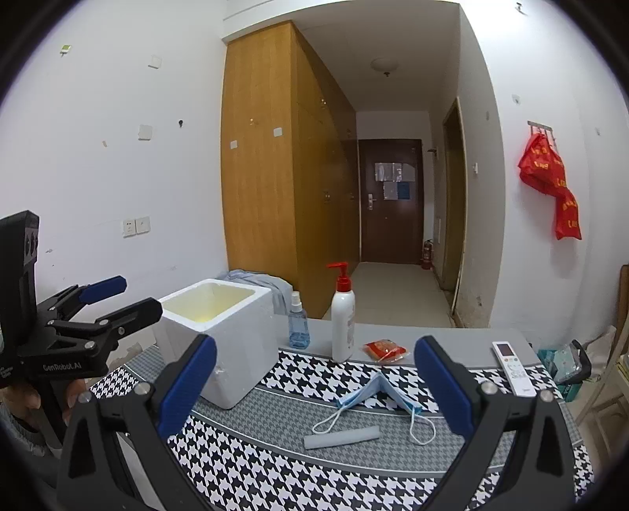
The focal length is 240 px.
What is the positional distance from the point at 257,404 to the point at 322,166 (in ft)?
6.404

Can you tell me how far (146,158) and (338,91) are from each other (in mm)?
2380

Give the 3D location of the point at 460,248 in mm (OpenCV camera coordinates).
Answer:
(1696, -221, 2431)

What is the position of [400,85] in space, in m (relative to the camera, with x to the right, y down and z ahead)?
(1.073, -2.280, 2.235)

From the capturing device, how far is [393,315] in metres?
2.165

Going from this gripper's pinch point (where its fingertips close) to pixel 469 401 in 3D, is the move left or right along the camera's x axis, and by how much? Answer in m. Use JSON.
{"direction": "right", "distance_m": 0.050}

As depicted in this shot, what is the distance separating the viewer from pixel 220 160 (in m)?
1.572

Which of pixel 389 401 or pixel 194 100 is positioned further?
pixel 194 100

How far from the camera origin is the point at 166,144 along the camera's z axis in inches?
42.95

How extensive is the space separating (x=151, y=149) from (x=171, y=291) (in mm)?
848

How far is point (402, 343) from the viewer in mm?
503

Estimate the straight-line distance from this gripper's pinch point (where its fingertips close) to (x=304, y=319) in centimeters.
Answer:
38.5

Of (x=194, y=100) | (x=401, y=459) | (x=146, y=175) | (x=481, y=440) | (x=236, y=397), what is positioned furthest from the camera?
(x=194, y=100)

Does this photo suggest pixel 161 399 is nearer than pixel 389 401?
Yes

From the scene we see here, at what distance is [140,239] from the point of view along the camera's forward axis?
41.03 inches

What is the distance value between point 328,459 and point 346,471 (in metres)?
0.031

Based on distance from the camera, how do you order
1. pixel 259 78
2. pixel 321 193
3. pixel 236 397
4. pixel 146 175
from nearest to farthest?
pixel 236 397 → pixel 146 175 → pixel 259 78 → pixel 321 193

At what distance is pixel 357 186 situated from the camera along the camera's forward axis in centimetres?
361.1

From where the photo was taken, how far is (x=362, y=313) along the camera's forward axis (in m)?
2.263

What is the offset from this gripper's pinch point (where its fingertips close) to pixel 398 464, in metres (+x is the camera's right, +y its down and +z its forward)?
(0.108, 0.220, 0.092)

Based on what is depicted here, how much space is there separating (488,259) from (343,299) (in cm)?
133.3

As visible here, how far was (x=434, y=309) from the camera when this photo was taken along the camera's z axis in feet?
7.201

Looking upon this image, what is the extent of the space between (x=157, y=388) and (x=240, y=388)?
0.335 meters

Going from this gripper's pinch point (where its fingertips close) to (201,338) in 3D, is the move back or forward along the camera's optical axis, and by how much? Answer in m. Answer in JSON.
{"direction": "back", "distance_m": 0.030}

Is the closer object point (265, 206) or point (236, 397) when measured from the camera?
point (236, 397)

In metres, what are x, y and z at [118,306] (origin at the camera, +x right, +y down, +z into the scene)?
(-0.998, 0.195, 0.911)

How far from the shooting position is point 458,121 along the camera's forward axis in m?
1.744
